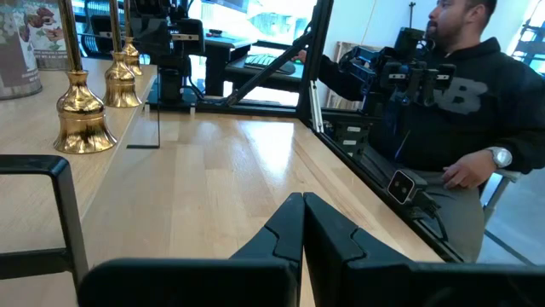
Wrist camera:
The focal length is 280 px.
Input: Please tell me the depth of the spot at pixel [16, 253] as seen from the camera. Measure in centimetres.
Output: 10.1cm.
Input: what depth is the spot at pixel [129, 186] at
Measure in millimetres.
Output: About 387mm.
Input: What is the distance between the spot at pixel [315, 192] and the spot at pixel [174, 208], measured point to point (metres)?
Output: Roughly 0.219m in a straight line.
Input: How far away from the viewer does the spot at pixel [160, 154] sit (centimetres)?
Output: I'd estimate 48.2cm.
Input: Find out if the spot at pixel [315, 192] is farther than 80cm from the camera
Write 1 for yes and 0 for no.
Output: 0
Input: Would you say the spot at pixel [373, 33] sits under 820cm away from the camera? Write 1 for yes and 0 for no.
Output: 1
